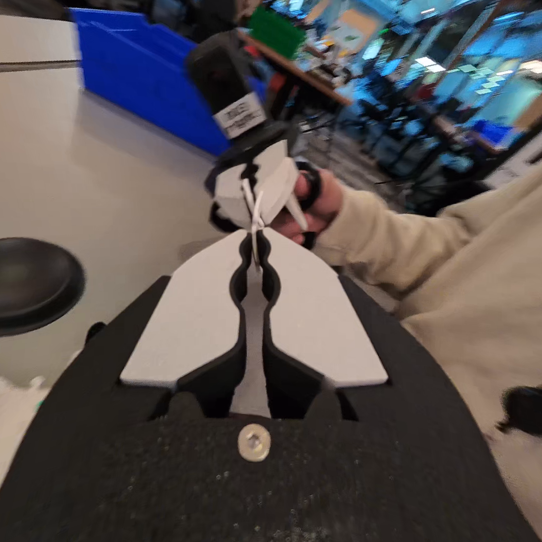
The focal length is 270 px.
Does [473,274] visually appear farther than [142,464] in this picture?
Yes

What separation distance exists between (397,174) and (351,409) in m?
3.941

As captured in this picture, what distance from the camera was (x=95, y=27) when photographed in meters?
0.356

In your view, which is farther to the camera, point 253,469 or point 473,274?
point 473,274

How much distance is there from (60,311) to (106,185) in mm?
176

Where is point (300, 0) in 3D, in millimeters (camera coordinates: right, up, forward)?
(474, 4491, 4237)

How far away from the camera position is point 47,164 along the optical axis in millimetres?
291

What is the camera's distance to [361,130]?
4427 mm

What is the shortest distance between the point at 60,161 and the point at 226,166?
0.730 ft

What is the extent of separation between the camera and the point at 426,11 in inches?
182.49

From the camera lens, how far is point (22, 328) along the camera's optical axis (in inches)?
7.46

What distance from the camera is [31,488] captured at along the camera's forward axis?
0.156 ft

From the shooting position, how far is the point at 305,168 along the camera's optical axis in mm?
214

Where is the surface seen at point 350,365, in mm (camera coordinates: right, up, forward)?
(19, -22, 69)

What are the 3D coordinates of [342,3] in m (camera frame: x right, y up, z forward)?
(1.001, 3.771, 3.640)

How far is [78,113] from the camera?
375 mm

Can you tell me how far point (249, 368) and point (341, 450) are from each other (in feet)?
0.712

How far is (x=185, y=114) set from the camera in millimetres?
429

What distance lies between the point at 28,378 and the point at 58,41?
0.658 metres

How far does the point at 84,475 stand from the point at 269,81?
2479mm
